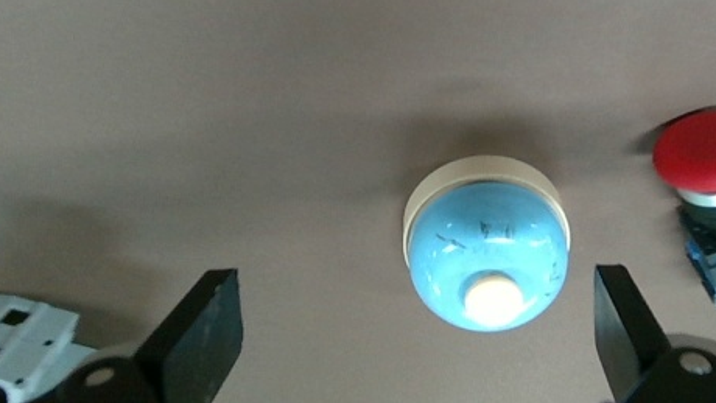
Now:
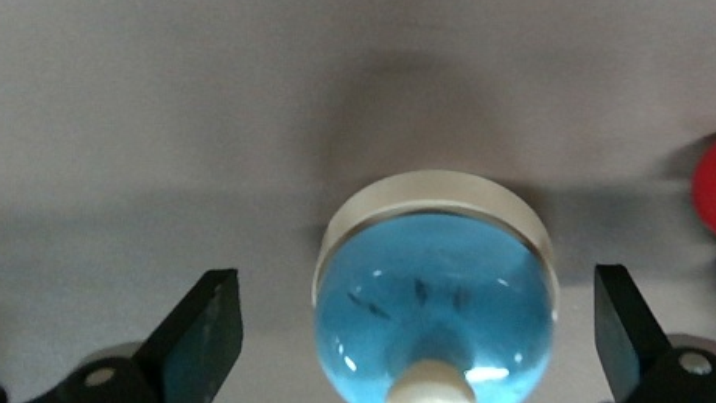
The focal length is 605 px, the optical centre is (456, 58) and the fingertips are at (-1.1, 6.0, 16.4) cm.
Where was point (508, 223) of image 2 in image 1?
[533, 186]
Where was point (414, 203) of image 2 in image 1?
[471, 176]
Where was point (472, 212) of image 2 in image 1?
[510, 180]
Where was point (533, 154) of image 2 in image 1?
[548, 141]
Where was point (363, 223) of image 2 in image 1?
[437, 192]
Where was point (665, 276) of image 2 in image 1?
[641, 222]
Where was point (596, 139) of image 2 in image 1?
[589, 128]
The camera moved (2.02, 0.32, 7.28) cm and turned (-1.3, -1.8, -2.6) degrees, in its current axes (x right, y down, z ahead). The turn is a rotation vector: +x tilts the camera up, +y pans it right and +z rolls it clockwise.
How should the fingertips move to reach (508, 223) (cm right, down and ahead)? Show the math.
Match in image 1: (533, 186)
Lens distortion: small
Corrected for the turn = (533, 186) rotated by (1.3, 1.8, 2.6) degrees = (546, 176)
Shift in y = 176 - 223 = -47 px
Pixels from centre = 176 - 58 = 118 px
Depth = (focal length * move down - pixels from centre * move ahead) / shift = (605 * 0.32 - 118 * 7.28) / (-47) = (193.6 - 859.04) / (-47) = -665.44 / (-47) = 14.2 cm
Right of the camera = (x - centre x) * depth / focal length = (508 - 456) * 14.2 / 605 = 1.2 cm
Down from the camera = (y - centre y) * depth / focal length = (223 - 58) * 14.2 / 605 = 3.9 cm
From the fingertips = (right, down, depth) - fingertips = (1.2, 3.9, 14.2) - (-1.1, 6.0, 16.4) = (2.3, -2.1, -2.2) cm
Between the fingers? no
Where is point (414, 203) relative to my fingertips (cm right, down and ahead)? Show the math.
Match in image 1: (471, 176)
Lens distortion: small
Corrected for the turn = (471, 176) rotated by (1.3, 1.8, 2.6) degrees = (485, 163)
Shift in x = 485 - 414 = 71 px
Pixels from centre = 485 - 456 = 29 px
Depth = (focal length * move right - pixels from centre * move ahead) / shift = (605 * 2.02 - 29 * 7.28) / 71 = (1222.1 - 211.12) / 71 = 1010.98 / 71 = 14.2 cm
Right of the camera = (x - centre x) * depth / focal length = (414 - 456) * 14.2 / 605 = -1.0 cm
Down from the camera = (y - centre y) * depth / focal length = (203 - 58) * 14.2 / 605 = 3.4 cm
From the fingertips = (right, down, depth) - fingertips = (-1.0, 3.4, 14.2) - (-1.1, 6.0, 16.4) = (0.1, -2.6, -2.2) cm
Between the fingers? no
